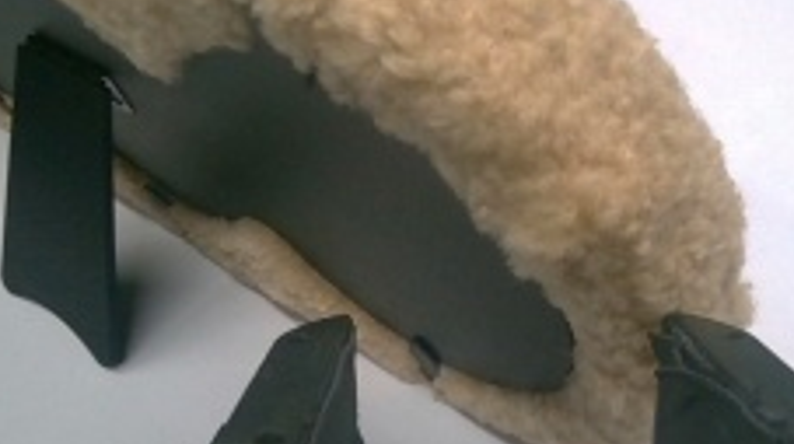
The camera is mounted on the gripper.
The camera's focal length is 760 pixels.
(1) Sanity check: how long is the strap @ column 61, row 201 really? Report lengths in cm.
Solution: 7.6
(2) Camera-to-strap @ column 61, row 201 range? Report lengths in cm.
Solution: 20.0
